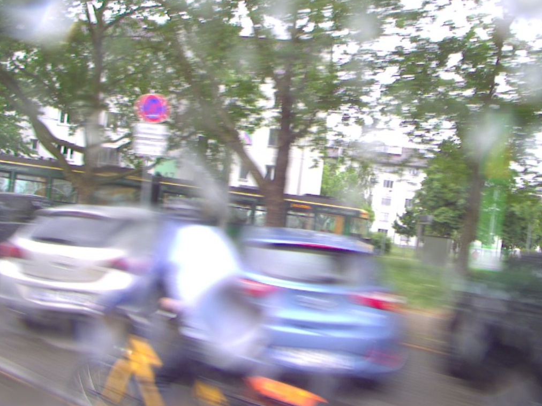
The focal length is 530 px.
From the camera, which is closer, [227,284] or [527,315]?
[227,284]

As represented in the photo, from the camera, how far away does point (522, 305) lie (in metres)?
4.42

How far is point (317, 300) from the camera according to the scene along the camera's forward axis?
445cm

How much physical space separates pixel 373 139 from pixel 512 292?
17.7 metres

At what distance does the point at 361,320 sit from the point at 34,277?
11.7 ft

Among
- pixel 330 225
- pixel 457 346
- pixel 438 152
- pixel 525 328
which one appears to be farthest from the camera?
pixel 330 225

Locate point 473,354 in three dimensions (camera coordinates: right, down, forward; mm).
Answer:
(2046, 1467, 5080)

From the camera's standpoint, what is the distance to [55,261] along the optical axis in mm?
5809

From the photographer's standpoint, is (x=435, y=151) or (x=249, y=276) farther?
(x=435, y=151)

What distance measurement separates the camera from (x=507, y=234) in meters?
42.0

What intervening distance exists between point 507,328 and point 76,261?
4.37m

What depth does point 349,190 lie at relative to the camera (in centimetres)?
6847

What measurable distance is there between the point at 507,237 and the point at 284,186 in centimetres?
3092

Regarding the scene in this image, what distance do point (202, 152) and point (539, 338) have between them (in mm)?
21850

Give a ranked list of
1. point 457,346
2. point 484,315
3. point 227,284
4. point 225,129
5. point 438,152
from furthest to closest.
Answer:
point 438,152 > point 225,129 > point 457,346 > point 484,315 > point 227,284

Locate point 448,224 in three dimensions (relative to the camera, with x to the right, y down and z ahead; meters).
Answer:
(14.41, 1.68, 41.84)

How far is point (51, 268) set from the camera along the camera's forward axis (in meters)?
5.82

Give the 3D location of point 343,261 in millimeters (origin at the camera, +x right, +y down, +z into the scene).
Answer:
(670, 517, 4807)

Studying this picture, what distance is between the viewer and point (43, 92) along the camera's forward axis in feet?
88.5

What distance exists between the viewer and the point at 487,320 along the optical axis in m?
4.66

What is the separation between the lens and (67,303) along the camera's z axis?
5671mm

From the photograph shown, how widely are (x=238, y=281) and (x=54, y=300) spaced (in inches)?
153
